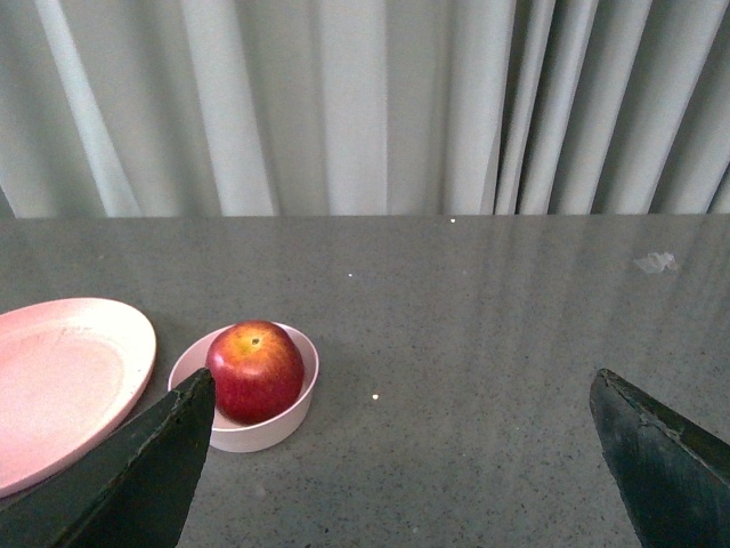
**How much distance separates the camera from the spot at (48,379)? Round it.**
42 cm.

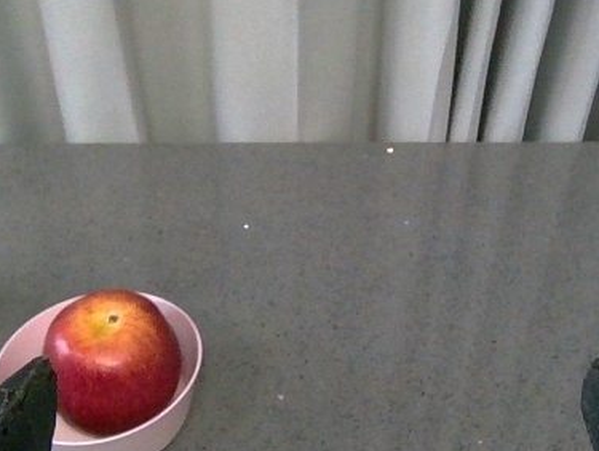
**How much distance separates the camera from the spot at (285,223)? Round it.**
57 cm.

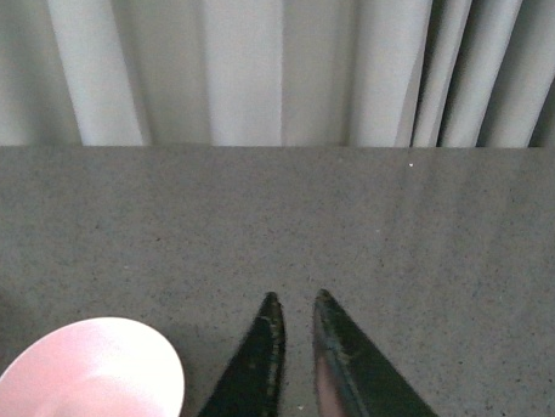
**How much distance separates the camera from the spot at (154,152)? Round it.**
61 cm.

